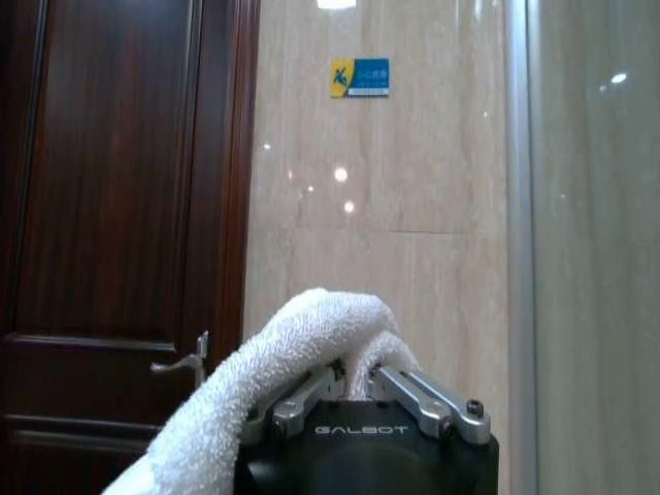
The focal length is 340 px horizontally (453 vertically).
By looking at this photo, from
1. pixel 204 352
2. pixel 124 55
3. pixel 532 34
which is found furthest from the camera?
pixel 124 55

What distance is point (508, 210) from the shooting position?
1.943 feet

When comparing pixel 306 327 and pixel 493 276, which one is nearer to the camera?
pixel 306 327

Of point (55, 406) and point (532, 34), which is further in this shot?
point (55, 406)

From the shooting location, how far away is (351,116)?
65.0 centimetres

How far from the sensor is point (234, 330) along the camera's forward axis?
61.9 centimetres

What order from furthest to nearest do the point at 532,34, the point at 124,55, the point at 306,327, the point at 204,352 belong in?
the point at 124,55 > the point at 204,352 > the point at 532,34 > the point at 306,327

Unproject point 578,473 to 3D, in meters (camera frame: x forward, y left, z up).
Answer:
(0.527, -0.391, -0.265)

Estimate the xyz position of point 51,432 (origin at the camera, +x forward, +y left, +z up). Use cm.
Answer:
(75.2, 64.1, -30.8)

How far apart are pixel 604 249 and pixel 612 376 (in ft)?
0.516

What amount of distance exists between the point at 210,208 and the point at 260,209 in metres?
0.181

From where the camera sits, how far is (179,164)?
0.783m

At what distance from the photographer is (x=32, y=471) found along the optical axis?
0.748 m

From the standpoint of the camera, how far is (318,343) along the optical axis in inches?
5.94

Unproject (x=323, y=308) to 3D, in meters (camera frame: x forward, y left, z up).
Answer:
(0.161, 0.005, -0.020)

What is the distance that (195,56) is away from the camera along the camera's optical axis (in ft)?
2.635

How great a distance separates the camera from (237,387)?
123 millimetres

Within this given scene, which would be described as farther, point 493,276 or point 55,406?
point 55,406

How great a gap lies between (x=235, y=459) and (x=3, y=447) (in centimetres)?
100.5

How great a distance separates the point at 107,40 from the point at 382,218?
777 mm

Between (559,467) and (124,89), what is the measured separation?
1083mm

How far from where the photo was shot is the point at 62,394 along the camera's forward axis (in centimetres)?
75.9

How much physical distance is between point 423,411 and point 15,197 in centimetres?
108.1
